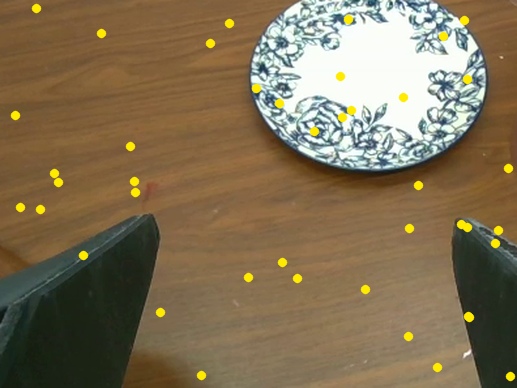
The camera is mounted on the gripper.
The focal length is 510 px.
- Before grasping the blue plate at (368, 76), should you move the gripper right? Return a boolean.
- true
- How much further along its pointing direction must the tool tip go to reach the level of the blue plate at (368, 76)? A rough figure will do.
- 287 millimeters
